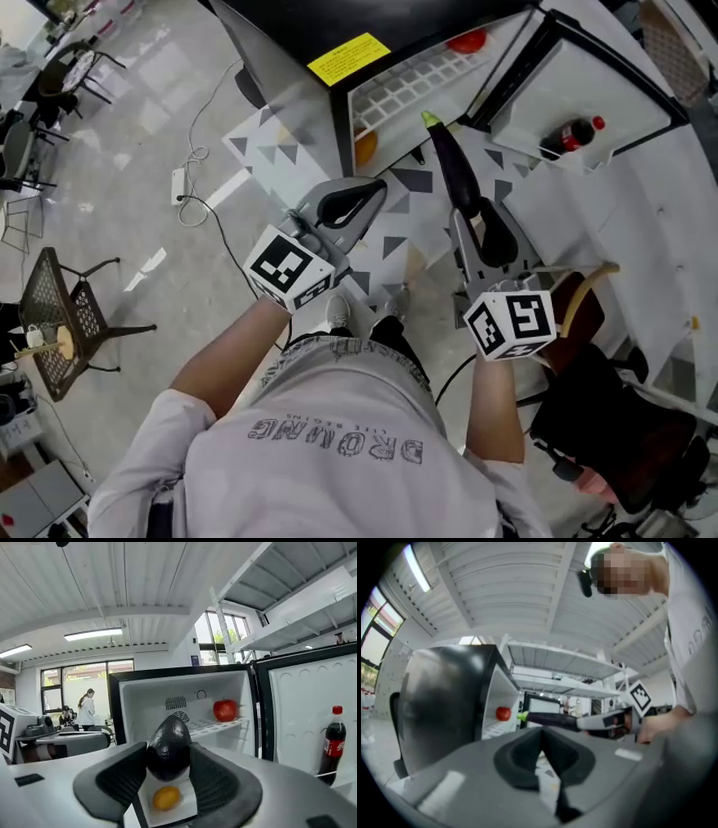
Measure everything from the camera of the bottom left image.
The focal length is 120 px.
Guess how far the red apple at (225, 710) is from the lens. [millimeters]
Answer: Approximately 372 mm.
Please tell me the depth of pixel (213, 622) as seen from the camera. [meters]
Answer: The camera is 4.662 m from pixel (213, 622).
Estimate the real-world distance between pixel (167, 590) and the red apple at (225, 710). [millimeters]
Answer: 2152 mm
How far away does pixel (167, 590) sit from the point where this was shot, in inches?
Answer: Somewhere near 68.3 in.
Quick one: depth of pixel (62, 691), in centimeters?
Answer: Maybe 308.3 cm.
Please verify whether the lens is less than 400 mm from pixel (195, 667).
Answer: yes
